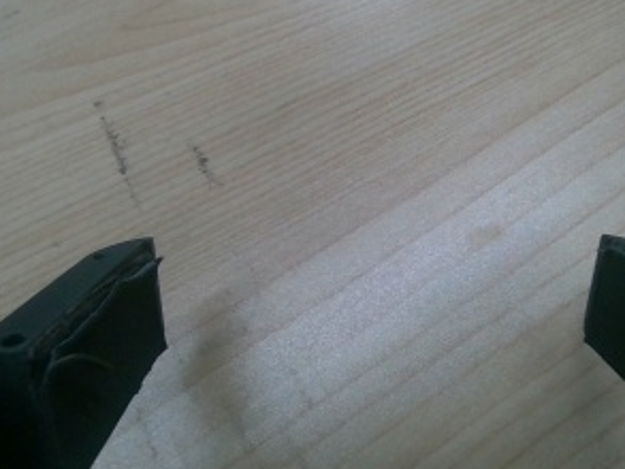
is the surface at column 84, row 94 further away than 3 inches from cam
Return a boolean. true
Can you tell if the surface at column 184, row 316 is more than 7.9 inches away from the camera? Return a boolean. false
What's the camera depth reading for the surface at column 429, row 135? roughly 5.1 inches
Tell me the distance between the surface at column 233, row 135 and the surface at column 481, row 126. roughly 2.8 inches
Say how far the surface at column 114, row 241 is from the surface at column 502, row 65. roughly 4.9 inches
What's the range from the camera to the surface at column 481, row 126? roughly 5.1 inches
